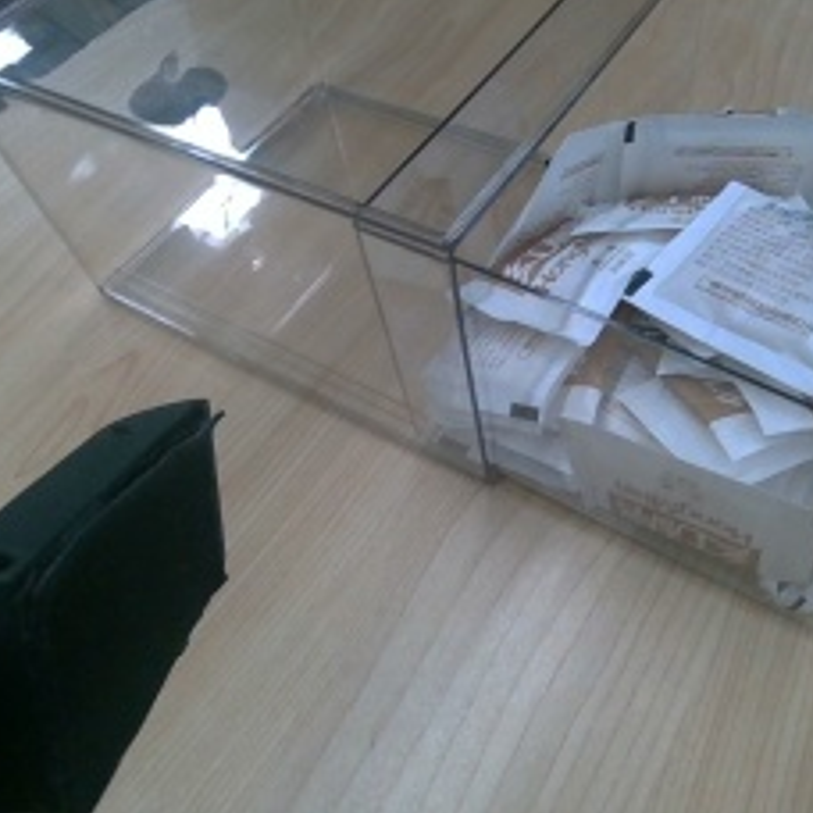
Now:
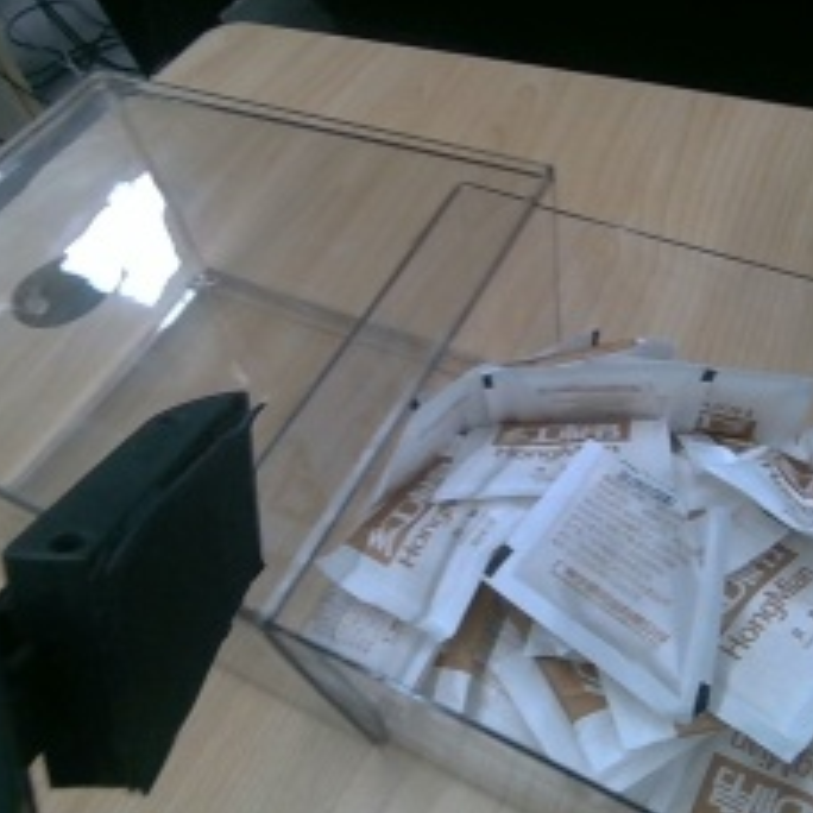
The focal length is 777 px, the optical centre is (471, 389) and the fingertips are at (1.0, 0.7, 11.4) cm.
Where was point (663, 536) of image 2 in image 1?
out of view
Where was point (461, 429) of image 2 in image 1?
[588, 200]
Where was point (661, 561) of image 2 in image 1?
[810, 269]
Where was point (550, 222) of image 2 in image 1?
out of view
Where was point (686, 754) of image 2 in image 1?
out of view
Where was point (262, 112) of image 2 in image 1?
out of view
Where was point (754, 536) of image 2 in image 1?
out of view
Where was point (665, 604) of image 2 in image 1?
out of view
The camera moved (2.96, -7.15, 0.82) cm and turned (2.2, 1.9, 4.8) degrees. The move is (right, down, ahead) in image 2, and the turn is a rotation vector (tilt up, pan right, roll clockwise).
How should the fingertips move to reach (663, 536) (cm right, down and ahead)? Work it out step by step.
Match in image 1: out of view, so can't triangulate
Depth by eye ~ 19.2 cm
Right of the camera = (x - centre x) * depth / focal length = (663 - 471) * 19.2 / 777 = 4.7 cm
Down from the camera = (y - centre y) * depth / focal length = (536 - 389) * 19.2 / 777 = 3.6 cm
From the fingertips = (right, down, depth) - fingertips = (4.7, 3.6, 19.2) - (1.0, 0.7, 11.4) = (3.7, 2.9, 7.8) cm
Would the fingertips close on that exact spot? no
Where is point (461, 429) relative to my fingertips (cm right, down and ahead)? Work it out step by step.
Match in image 1: (588, 200)
Lens distortion: small
Without the rotation = (588, 200) rotated by (-2.2, -1.9, -4.8) degrees = (546, 224)
Shift in y = 224 - 429 = -205 px
Pixels from centre = 224 - 389 = -165 px
Depth = (focal length * move down - pixels from centre * move ahead) / shift = (777 * (-7.15) - (-165) * 0.82) / (-205) = (-5555.55 - (-135.3)) / (-205) = -5420.25 / (-205) = 26.4 cm
Right of the camera = (x - centre x) * depth / focal length = (461 - 471) * 26.4 / 777 = -0.3 cm
Down from the camera = (y - centre y) * depth / focal length = (429 - 389) * 26.4 / 777 = 1.4 cm
From the fingertips = (right, down, depth) - fingertips = (-0.3, 1.4, 26.4) - (1.0, 0.7, 11.4) = (-1.3, 0.7, 15.0) cm
Would the fingertips close on that exact spot? no
